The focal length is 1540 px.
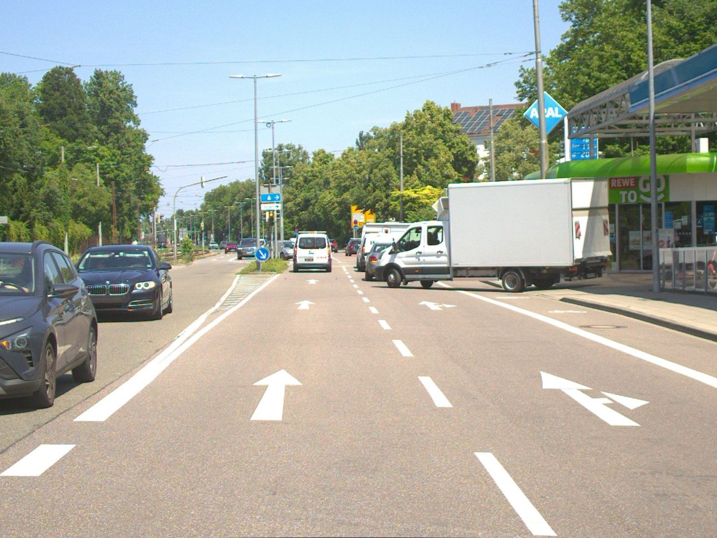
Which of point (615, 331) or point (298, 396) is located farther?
point (615, 331)

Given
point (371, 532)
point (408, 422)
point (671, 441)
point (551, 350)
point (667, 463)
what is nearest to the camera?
point (371, 532)

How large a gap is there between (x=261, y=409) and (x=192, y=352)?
677 cm

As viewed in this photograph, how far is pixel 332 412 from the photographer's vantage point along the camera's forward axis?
1334 cm

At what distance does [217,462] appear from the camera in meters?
10.3

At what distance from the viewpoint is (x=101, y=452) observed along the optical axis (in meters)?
10.7

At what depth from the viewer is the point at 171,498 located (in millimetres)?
8905

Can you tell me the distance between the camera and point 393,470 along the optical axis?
33.1 ft

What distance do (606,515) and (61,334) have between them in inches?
251

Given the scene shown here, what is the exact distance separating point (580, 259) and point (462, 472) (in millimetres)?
35804

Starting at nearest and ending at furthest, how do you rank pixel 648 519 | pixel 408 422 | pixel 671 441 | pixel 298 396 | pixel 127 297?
pixel 648 519 → pixel 671 441 → pixel 408 422 → pixel 298 396 → pixel 127 297

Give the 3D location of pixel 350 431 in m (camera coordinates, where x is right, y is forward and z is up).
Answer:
(-0.06, 12.05, -1.26)

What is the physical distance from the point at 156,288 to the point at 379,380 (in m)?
12.8

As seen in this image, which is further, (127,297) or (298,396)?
(127,297)

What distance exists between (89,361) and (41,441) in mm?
4087

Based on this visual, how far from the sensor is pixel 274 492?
29.9ft

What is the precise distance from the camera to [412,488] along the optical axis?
9.34 meters

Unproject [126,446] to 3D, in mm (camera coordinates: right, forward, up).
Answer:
(-1668, 11036, -1269)

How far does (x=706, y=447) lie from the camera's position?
11.5m

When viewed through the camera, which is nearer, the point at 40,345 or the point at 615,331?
the point at 40,345

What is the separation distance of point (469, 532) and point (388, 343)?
1386cm

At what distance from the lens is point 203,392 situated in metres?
14.9

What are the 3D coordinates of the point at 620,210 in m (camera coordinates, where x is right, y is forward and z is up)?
(7.91, 46.41, 1.76)
